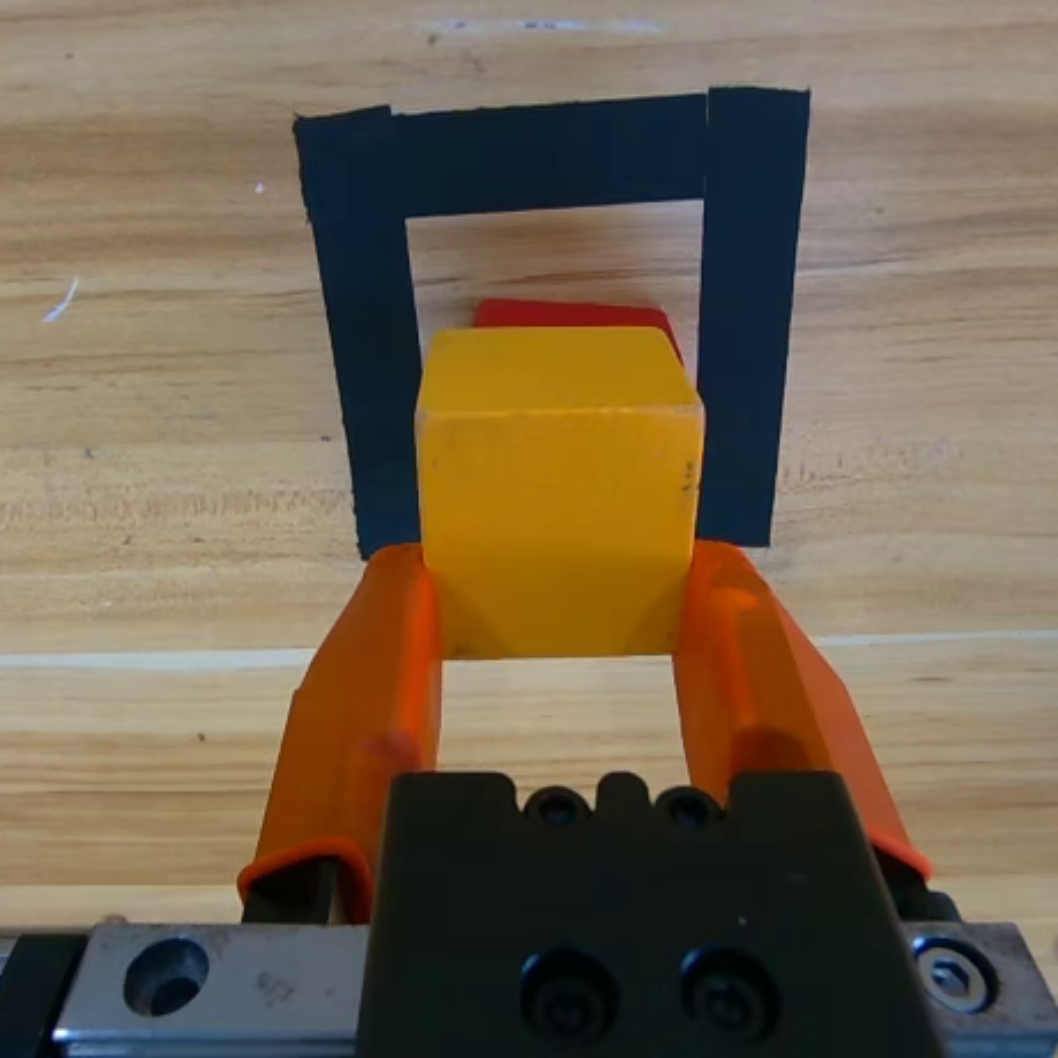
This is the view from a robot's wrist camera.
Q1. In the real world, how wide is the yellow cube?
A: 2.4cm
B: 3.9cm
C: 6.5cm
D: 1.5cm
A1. B

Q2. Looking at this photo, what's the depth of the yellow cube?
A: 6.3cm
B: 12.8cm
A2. B

